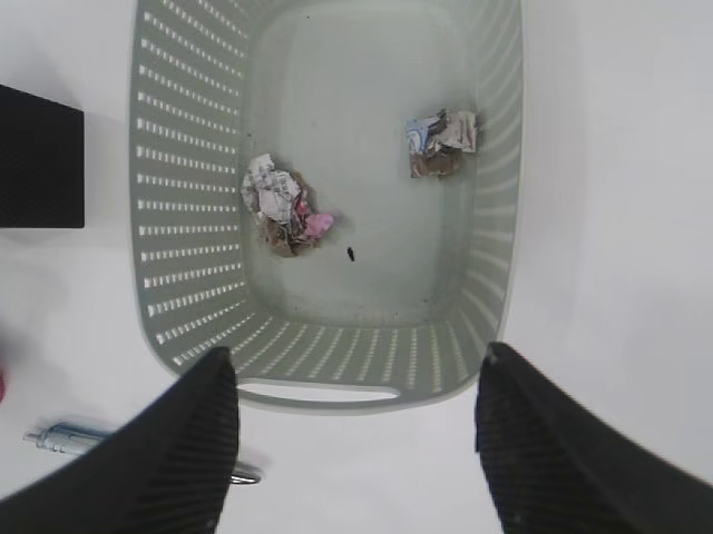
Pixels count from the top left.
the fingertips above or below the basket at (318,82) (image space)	below
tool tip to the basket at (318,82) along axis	22.1cm
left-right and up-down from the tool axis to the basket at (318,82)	1.6cm to the left, 2.9cm up
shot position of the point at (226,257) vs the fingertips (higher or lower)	higher
